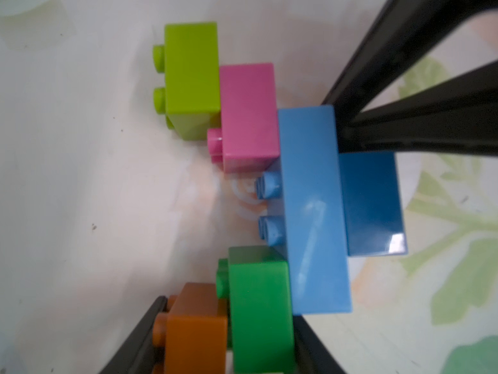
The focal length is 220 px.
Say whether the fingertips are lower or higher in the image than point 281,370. Higher
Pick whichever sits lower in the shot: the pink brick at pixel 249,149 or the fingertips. The fingertips
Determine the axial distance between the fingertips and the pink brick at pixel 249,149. 1.6 centimeters
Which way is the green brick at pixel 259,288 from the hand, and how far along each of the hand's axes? Right 1.2 centimeters, up 2.6 centimeters and back 1.1 centimeters
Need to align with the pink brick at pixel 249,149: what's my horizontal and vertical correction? Right 0.9 centimeters and up 6.3 centimeters
